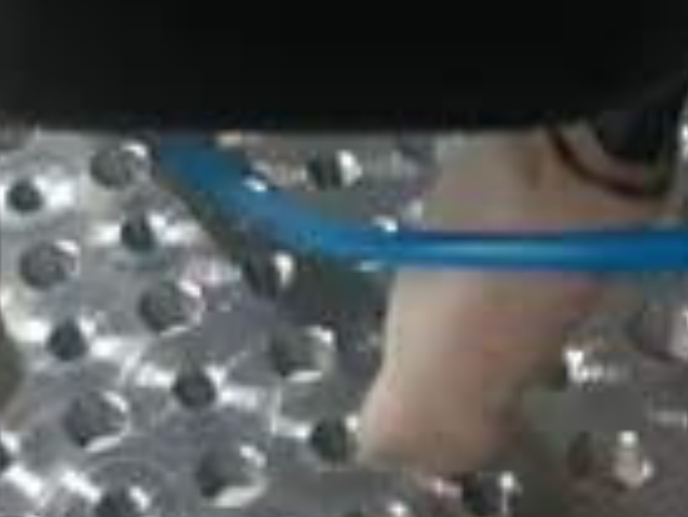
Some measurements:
Prompt: Tell me the distance from the viewpoint to the spot at (92, 353). Roughly is fine.
Response: 8 in

Prompt: What's the depth to the spot at (494, 479)? Roughly is fine.
Response: 7 in

Prompt: For this image, determine the depth of the spot at (439, 469). Roughly is fine.
Response: 7 in

